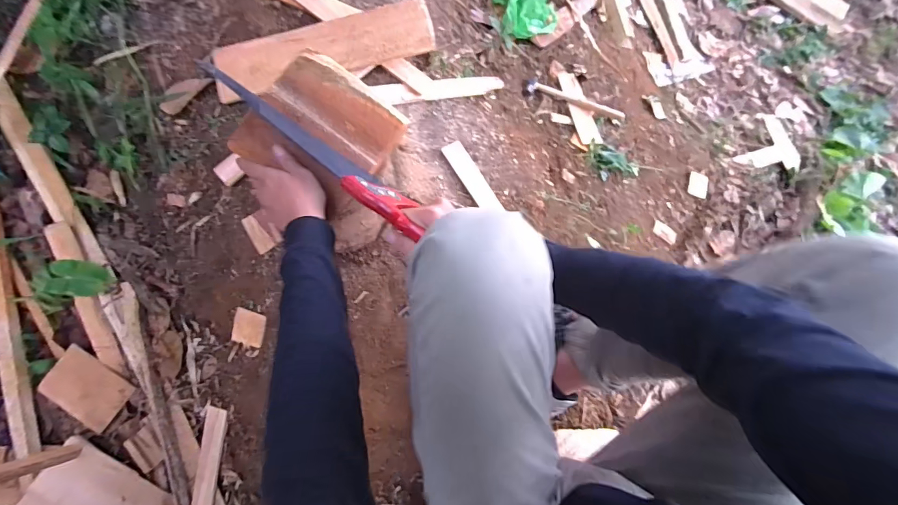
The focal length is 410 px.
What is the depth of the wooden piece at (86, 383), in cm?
80.3
